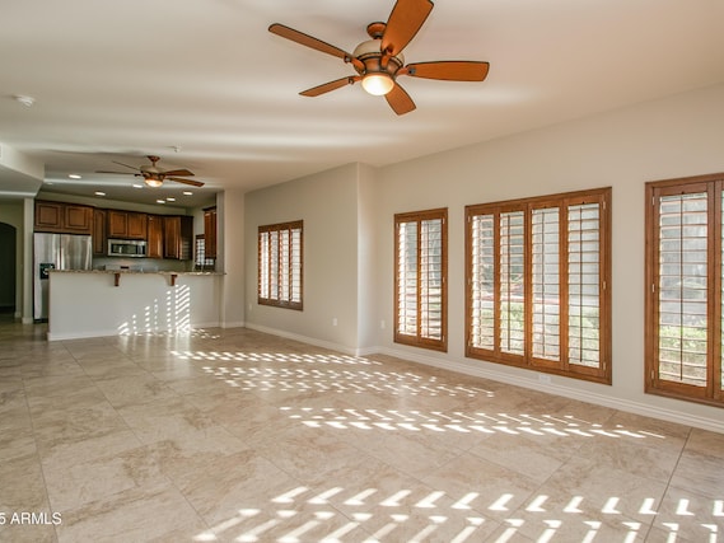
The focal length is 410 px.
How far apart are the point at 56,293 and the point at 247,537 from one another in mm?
6482

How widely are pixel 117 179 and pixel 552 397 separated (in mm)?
7404

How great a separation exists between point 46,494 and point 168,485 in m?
0.62

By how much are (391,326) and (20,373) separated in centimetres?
436

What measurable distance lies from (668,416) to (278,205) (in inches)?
242

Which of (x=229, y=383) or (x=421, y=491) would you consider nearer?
(x=421, y=491)

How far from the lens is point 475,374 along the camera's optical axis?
4662mm

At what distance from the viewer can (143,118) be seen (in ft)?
13.7

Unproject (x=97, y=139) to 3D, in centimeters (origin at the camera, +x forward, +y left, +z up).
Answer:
(486, 306, 154)

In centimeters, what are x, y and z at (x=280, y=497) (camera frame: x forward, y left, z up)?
(223, 44, -123)

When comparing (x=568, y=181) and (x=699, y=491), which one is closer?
(x=699, y=491)

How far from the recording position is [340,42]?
2737mm

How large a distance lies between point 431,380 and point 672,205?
2785 millimetres

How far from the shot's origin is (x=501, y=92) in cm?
335

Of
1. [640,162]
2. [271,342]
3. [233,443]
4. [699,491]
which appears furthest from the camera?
[271,342]

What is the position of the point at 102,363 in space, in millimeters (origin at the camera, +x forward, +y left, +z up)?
(5236, 3238, -1146)

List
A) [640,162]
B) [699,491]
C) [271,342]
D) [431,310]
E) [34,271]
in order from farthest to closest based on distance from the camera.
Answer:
[34,271]
[271,342]
[431,310]
[640,162]
[699,491]

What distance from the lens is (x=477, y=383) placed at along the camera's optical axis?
4.37 meters

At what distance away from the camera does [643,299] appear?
11.3 feet

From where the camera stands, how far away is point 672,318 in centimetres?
328

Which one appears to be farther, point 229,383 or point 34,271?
point 34,271

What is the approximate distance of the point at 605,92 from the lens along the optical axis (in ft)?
10.8

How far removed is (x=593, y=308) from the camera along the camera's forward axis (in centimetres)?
373
